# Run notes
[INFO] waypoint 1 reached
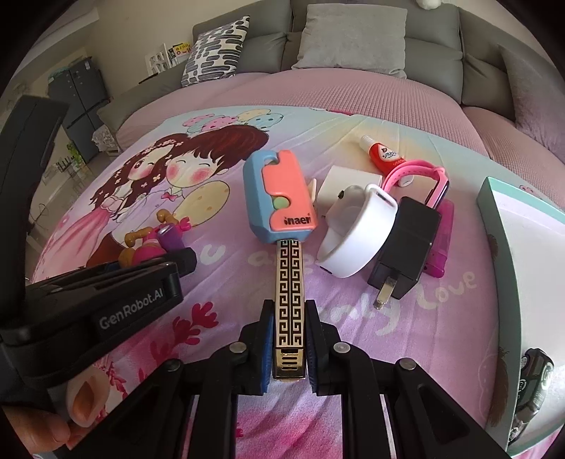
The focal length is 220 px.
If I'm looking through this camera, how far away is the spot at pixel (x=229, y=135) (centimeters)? 27.2
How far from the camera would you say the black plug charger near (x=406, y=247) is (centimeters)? 10.5
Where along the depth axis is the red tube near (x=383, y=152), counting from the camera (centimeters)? 18.4
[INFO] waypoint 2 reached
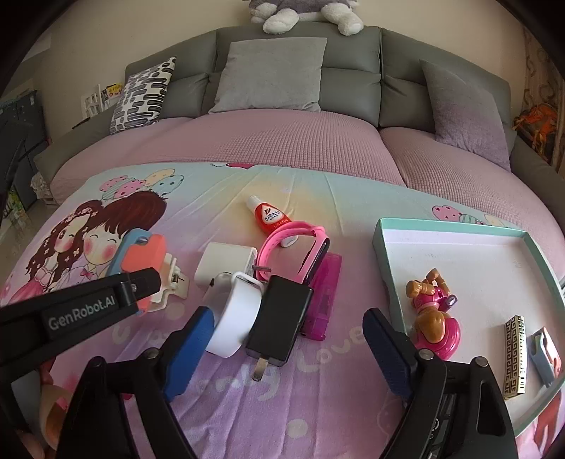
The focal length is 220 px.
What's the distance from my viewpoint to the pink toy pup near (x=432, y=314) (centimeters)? 11.0
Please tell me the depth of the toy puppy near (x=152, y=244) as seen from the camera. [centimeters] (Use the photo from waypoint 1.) 13.6
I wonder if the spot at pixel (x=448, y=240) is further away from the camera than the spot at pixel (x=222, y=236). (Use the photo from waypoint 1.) no
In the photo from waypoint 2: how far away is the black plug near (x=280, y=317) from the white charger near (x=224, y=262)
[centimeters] 6.8
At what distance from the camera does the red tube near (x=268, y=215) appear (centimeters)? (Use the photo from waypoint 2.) 21.5
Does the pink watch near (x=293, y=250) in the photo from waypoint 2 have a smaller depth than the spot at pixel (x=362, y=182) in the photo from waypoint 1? no
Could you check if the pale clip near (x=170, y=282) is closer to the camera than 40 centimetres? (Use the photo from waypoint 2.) yes
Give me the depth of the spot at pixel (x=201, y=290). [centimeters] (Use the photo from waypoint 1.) 14.7
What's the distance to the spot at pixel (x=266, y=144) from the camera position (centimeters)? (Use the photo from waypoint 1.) 24.2
